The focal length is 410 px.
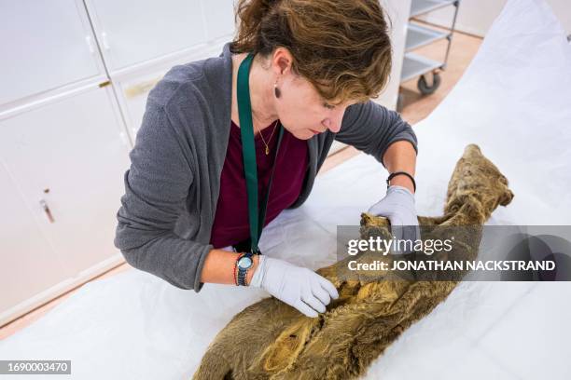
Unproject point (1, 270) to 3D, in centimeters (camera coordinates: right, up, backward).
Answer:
(-126, -36, -180)

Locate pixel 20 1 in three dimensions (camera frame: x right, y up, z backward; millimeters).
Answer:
(-892, 635, -1373)

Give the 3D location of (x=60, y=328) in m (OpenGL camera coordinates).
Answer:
(-0.65, -0.40, -1.18)

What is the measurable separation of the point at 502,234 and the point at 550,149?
47cm

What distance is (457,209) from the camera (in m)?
1.35

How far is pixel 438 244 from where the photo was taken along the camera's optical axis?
1241mm

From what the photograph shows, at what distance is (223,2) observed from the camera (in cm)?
186

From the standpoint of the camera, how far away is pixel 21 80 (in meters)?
1.49

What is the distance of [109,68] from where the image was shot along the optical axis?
1696mm

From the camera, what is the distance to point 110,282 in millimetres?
1309

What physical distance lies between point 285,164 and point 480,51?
1178 millimetres

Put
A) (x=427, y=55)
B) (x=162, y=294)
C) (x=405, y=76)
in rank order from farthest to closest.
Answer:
1. (x=427, y=55)
2. (x=405, y=76)
3. (x=162, y=294)

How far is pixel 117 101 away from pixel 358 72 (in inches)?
50.9

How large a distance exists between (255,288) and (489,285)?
72cm

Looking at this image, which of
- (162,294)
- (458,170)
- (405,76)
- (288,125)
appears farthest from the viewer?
(405,76)

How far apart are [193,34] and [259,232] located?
107 centimetres

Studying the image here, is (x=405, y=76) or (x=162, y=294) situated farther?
(x=405, y=76)

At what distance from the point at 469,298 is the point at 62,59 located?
165 centimetres

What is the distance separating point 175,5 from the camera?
1.73m

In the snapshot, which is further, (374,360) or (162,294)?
(162,294)

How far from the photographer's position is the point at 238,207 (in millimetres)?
1278

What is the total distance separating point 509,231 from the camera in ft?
4.63

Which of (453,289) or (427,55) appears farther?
(427,55)
